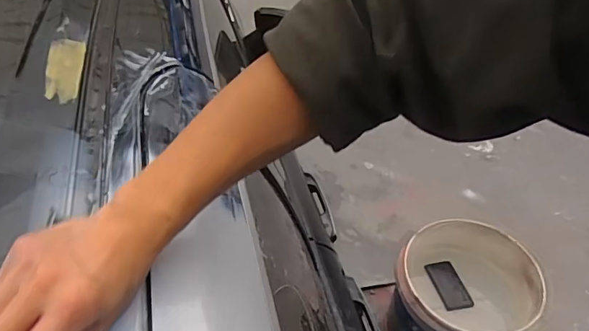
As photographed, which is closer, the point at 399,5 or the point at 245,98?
the point at 399,5

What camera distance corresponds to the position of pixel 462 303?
3.968 feet

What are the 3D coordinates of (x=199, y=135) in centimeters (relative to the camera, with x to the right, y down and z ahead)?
(-7.1, -2.2, 33.5)

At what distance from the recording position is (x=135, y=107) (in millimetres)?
503

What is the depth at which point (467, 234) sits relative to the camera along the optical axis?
48.59 inches

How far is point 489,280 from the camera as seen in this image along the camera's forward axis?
1331 millimetres

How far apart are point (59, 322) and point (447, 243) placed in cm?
115.1

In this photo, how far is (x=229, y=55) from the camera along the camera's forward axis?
144.7 centimetres

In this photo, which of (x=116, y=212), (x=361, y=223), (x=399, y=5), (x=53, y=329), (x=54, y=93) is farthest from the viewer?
(x=361, y=223)

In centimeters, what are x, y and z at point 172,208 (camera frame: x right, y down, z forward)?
(-8.9, 3.1, 32.6)

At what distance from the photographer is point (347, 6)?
30.5 cm

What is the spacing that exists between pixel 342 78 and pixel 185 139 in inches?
4.86

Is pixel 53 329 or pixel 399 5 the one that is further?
pixel 399 5

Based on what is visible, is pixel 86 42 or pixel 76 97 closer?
pixel 76 97

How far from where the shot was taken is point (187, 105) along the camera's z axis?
0.54 metres

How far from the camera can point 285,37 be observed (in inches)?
12.75

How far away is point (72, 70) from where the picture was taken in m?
0.54

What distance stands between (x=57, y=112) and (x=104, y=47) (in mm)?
183

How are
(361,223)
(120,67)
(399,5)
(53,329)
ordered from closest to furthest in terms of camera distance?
(53,329), (399,5), (120,67), (361,223)

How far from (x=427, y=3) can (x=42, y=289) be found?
28.4 centimetres

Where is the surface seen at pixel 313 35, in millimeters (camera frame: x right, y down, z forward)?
(11, -86, 315)

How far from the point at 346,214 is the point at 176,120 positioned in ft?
6.54

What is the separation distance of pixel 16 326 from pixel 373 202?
2.36 m
